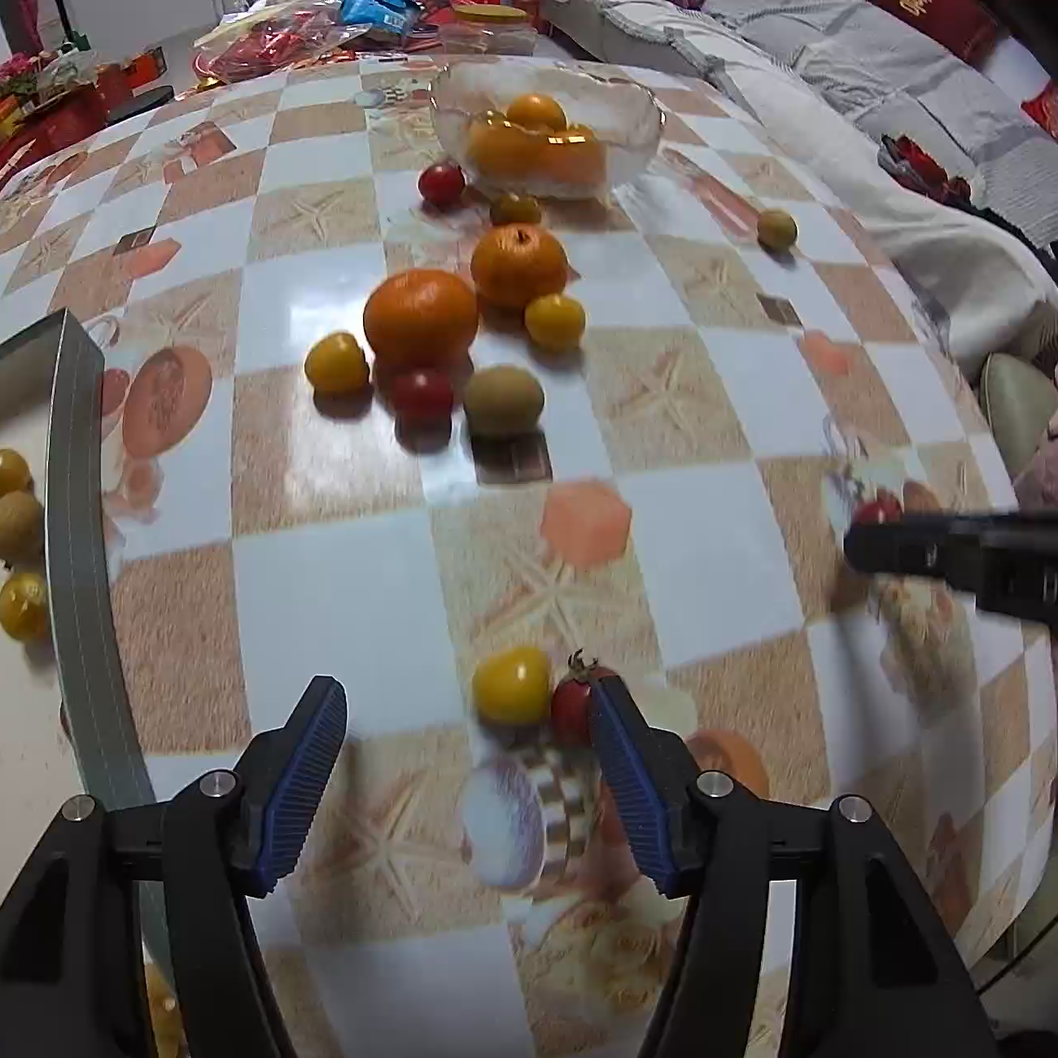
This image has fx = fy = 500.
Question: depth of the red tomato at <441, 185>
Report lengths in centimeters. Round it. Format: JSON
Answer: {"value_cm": 19}

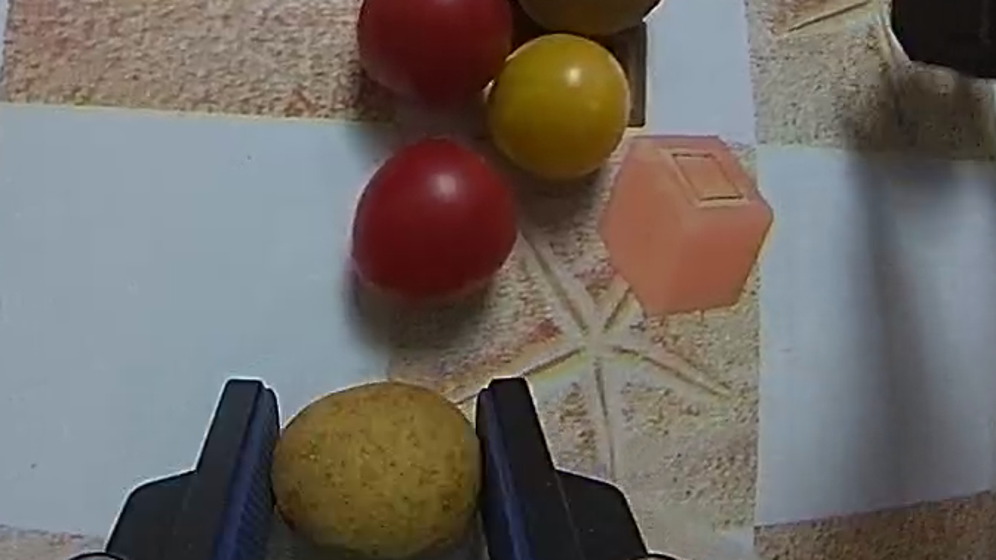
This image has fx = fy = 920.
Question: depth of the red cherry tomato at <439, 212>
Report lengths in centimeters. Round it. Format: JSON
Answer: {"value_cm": 12}

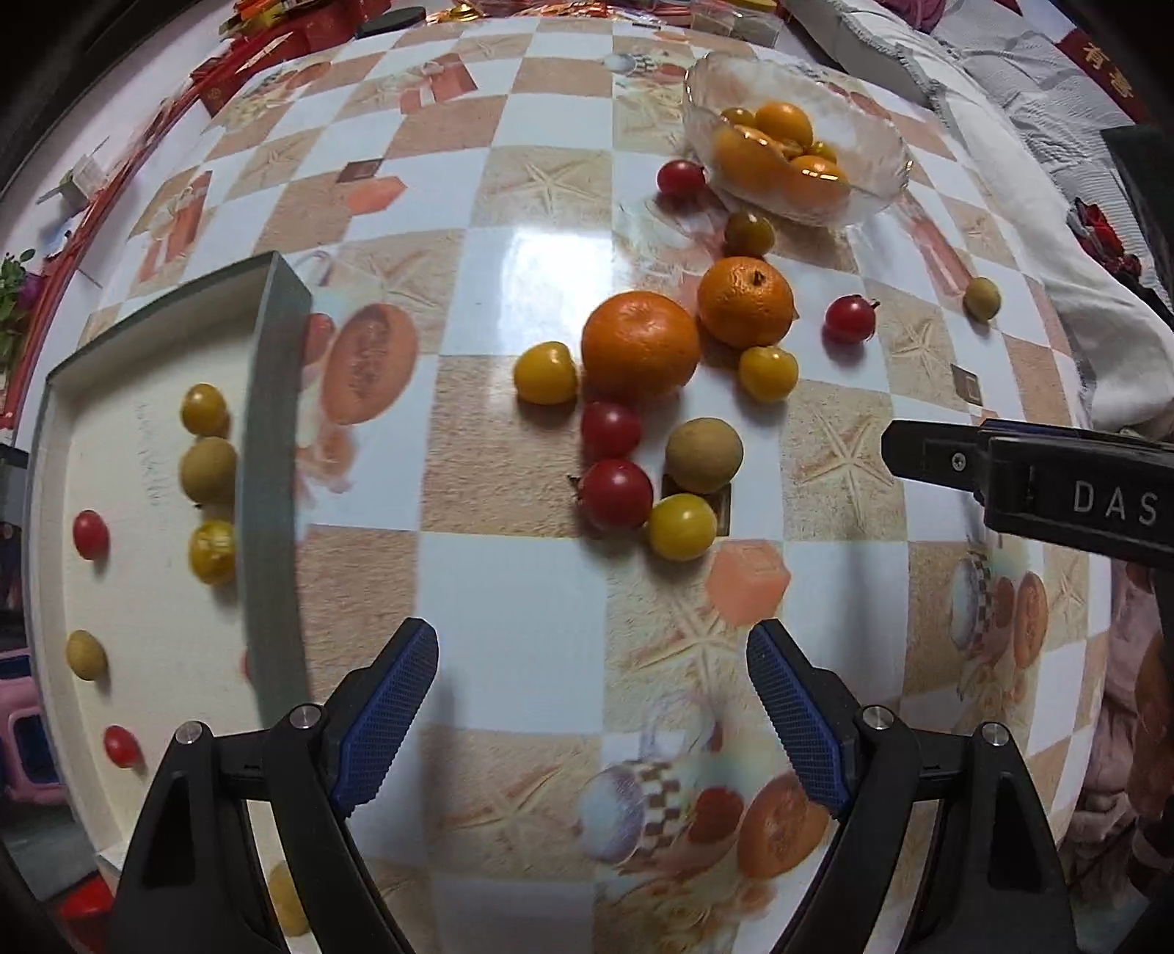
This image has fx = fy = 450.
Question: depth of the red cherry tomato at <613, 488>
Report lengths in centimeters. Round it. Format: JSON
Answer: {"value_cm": 13}

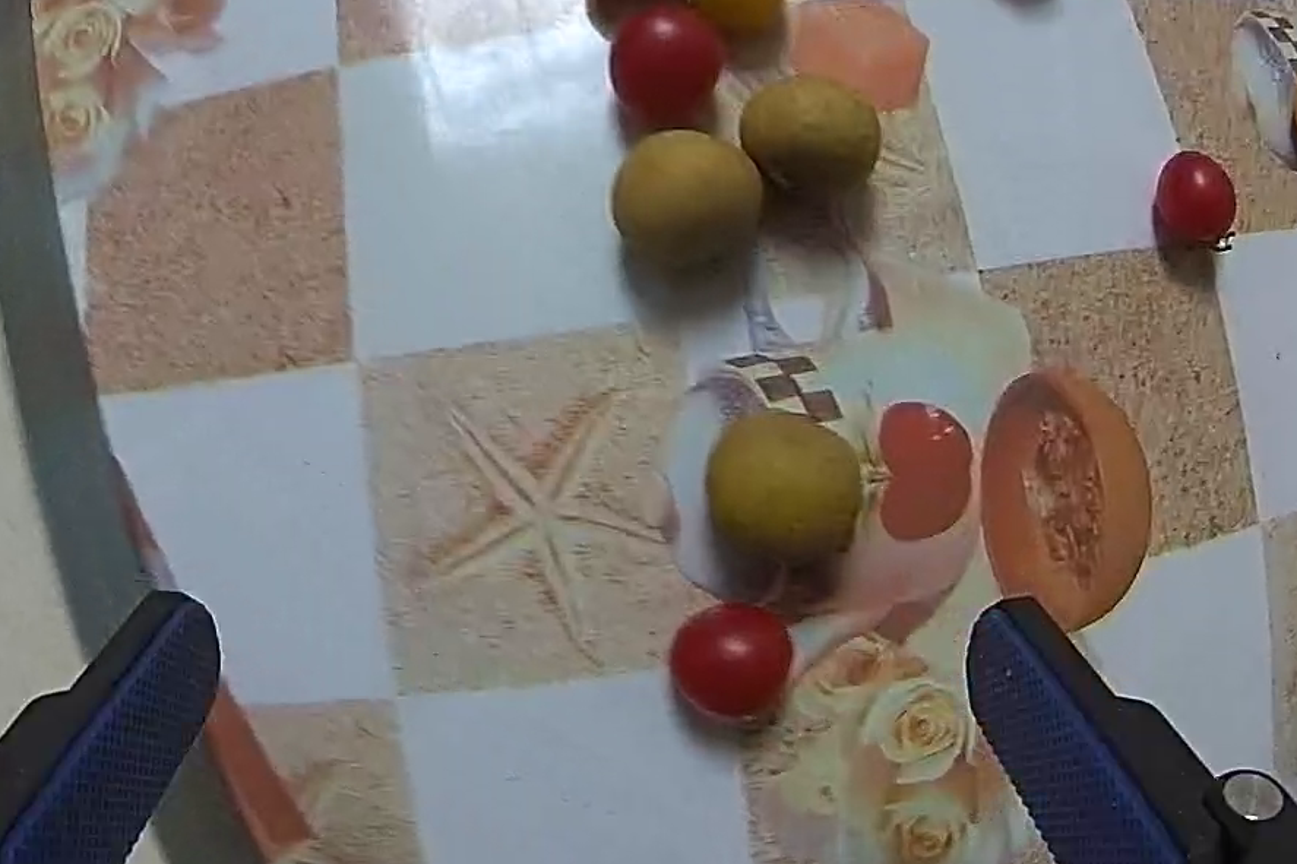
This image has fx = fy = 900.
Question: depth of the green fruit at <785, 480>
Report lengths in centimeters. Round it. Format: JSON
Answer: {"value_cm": 15}

